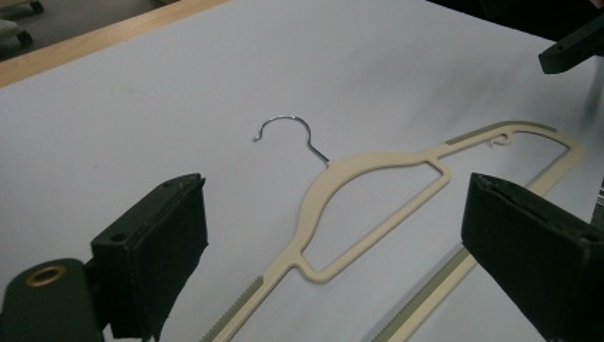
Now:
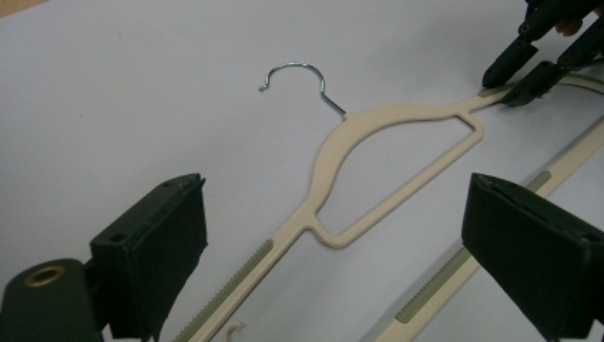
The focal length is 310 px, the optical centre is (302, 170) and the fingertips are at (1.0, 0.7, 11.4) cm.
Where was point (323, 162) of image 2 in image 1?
[309, 205]
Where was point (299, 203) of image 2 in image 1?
[287, 242]
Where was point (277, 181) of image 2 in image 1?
[267, 223]
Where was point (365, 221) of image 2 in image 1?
[345, 258]
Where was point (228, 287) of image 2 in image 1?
[223, 319]
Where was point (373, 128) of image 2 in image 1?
[354, 174]
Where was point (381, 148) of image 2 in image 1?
[360, 192]
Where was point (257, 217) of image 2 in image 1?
[249, 256]
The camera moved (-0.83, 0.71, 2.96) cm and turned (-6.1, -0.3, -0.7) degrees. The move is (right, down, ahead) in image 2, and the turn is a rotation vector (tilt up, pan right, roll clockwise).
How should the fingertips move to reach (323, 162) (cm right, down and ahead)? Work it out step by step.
Match in image 1: (309, 205)
Lens distortion: small
Without the rotation = (309, 205) rotated by (6.1, 0.3, 0.7) degrees = (310, 172)
Parallax in x = 310 - 323 = -13 px
Pixels from centre = 310 - 302 = 8 px
Depth = (focal length · move right - pixels from centre · move ahead) / parallax = (310 · (-0.83) - 8 · 2.96) / (-13) = (-257.3 - 23.68) / (-13) = -280.98 / (-13) = 21.6 cm
Right of the camera = (x - centre x) · depth / focal length = (323 - 302) · 21.6 / 310 = 1.5 cm
Down from the camera = (y - centre y) · depth / focal length = (162 - 170) · 21.6 / 310 = -0.6 cm
From the fingertips = (right, down, depth) - fingertips = (1.5, -0.6, 21.6) - (1.0, 0.7, 11.4) = (0.5, -1.3, 10.2) cm
Between the fingers? no
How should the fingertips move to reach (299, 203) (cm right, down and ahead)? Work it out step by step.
Match in image 1: (287, 242)
Lens distortion: small
Without the rotation = (287, 242) rotated by (6.1, 0.3, 0.7) degrees = (288, 208)
Parallax in x = 288 - 299 = -11 px
Pixels from centre = 288 - 302 = -14 px
Depth = (focal length · move right - pixels from centre · move ahead) / parallax = (310 · (-0.83) - (-14) · 2.96) / (-11) = (-257.3 - (-41.44)) / (-11) = -215.86 / (-11) = 19.6 cm
Right of the camera = (x - centre x) · depth / focal length = (299 - 302) · 19.6 / 310 = -0.2 cm
Down from the camera = (y - centre y) · depth / focal length = (203 - 170) · 19.6 / 310 = 2.1 cm
From the fingertips = (right, down, depth) - fingertips = (-0.2, 2.1, 19.6) - (1.0, 0.7, 11.4) = (-1.2, 1.4, 8.2) cm
Between the fingers? no
